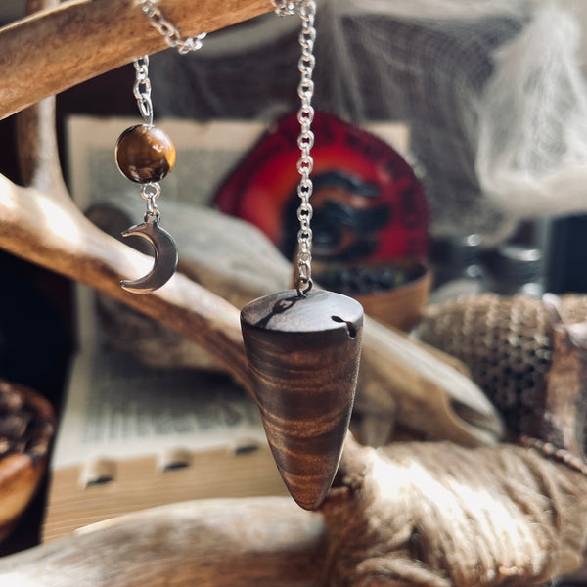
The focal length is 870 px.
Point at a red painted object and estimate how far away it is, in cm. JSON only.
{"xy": [339, 199], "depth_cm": 32.7}
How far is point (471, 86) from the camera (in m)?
0.342
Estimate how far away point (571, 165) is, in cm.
30.2
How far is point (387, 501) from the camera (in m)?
0.205
